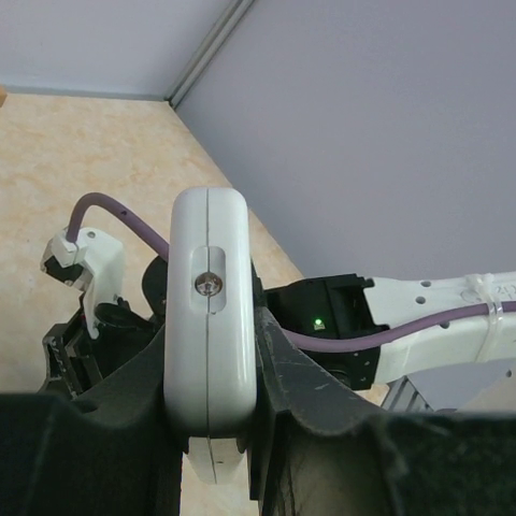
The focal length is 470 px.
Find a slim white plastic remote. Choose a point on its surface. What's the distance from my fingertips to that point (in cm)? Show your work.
Where the fingertips would meet: at (222, 318), depth ≈ 14.9 cm
Slim white plastic remote: at (210, 360), depth ≈ 8.4 cm
Forward = object depth - fingertip depth = 8.4 - 14.9 = -6.5 cm
Right of the fingertips ≈ -0.2 cm
Down from the fingertips ≈ -0.1 cm
Distance = √(forward² + right² + down²) = √((-6.5)² + (-0.2)² + (-0.1)²) = 6.5 cm
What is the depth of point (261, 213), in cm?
96.1
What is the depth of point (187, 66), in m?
0.95
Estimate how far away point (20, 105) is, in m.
0.66
